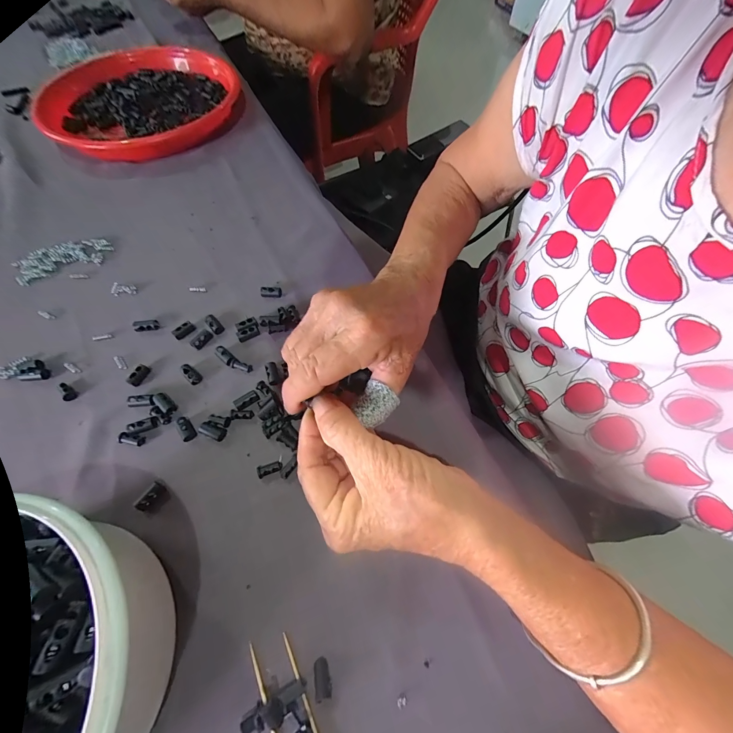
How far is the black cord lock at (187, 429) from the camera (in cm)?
24.5
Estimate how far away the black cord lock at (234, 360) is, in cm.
27.2
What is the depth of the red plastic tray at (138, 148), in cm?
43.4
